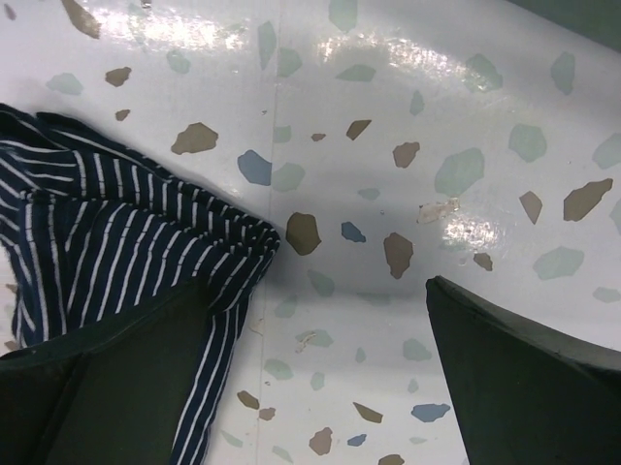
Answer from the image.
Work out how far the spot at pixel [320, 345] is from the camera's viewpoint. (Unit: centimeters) Looks like 18.1 cm.
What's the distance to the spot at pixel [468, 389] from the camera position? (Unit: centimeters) 10.8 cm, roughly.
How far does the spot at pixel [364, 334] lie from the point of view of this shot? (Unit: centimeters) Estimated at 17.6 cm.
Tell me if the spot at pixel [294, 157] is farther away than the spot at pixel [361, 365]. no
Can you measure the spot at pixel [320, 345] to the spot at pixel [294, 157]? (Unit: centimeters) It comes to 8.9 cm.
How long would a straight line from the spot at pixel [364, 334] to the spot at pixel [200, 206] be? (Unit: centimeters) Straight line: 9.2 cm.
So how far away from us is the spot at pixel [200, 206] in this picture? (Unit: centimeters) Close to 14.8 cm.
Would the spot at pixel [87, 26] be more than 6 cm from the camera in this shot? yes
